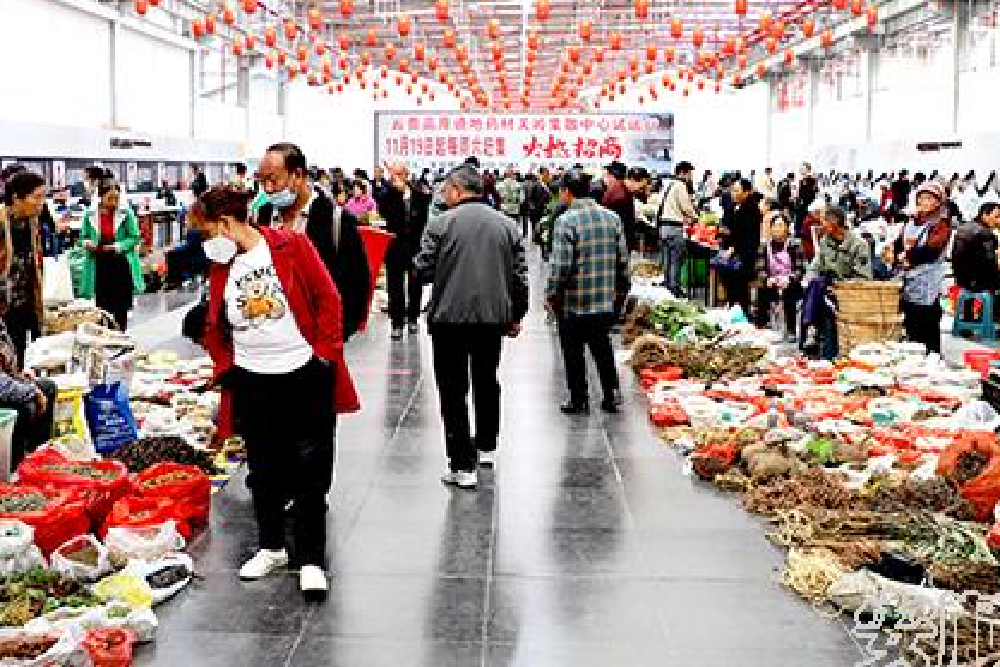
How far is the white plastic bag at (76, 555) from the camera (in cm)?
411.1
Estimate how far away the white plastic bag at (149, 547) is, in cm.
423.0
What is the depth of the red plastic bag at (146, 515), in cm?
452.3
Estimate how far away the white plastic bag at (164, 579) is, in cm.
405.1
